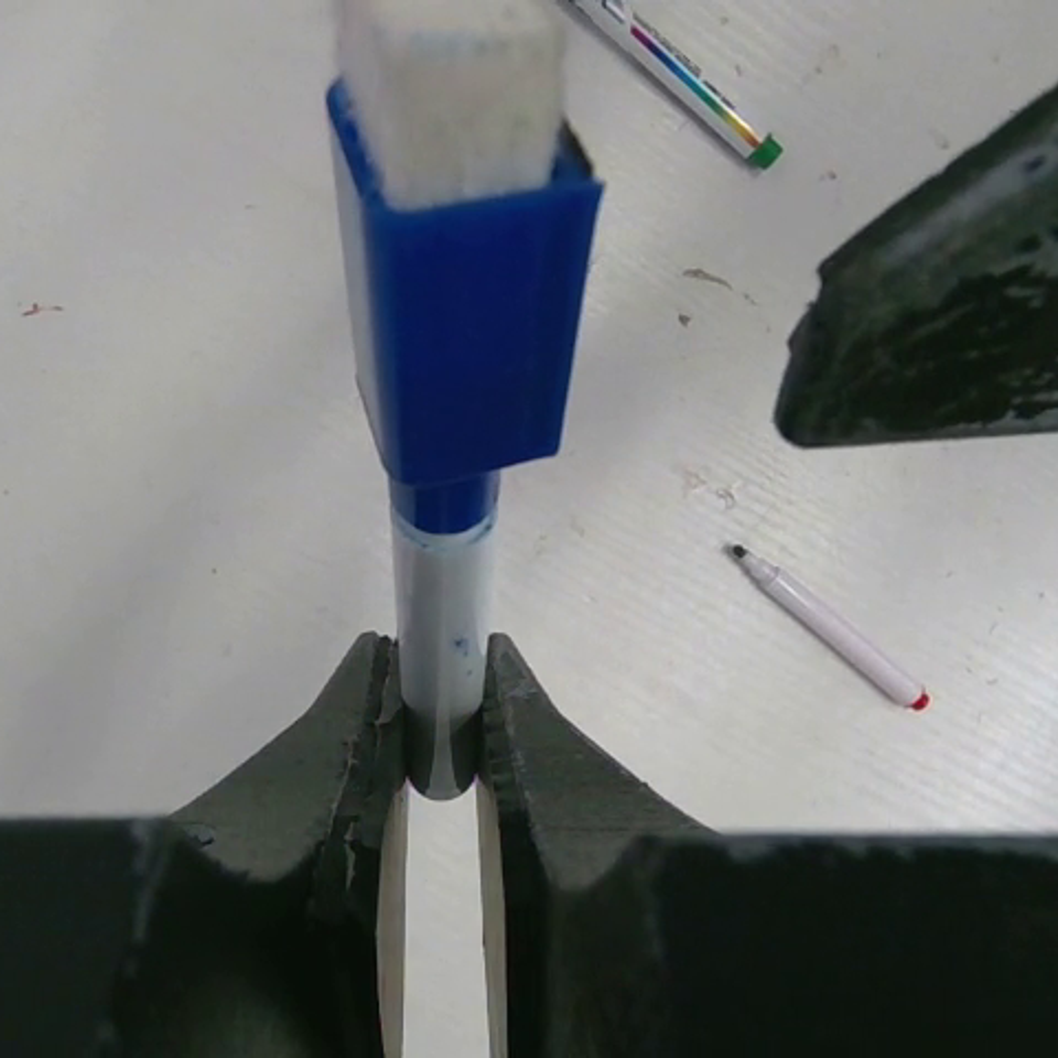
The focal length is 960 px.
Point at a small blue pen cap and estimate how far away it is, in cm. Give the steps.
Location: (468, 270)
Opposite edges: (354, 311), (582, 286)
Span in the image = sqrt((582 - 354)^2 + (311 - 286)^2) = 229 px
True span ≈ 1.5 cm
Distance = focal length * true span / span in the image = 960 * 1.5 / 229 = 6.3 cm
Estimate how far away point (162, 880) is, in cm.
3.7
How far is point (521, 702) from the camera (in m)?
0.113
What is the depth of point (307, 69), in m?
0.301
